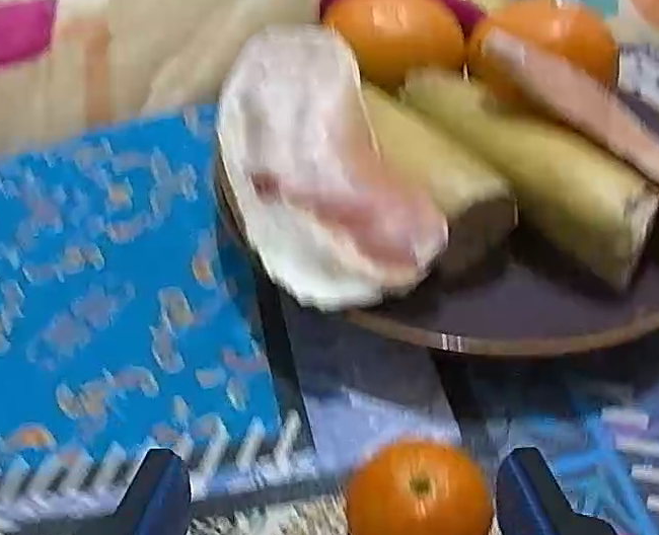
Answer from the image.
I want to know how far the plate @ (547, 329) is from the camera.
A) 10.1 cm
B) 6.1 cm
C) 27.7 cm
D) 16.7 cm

D) 16.7 cm

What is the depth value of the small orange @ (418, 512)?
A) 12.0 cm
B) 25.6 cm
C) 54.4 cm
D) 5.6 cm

A) 12.0 cm

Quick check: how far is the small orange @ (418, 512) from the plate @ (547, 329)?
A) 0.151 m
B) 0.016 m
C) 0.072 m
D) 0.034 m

C) 0.072 m

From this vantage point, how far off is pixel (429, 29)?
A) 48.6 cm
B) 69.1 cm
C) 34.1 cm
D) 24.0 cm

D) 24.0 cm

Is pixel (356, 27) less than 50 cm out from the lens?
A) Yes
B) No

A) Yes

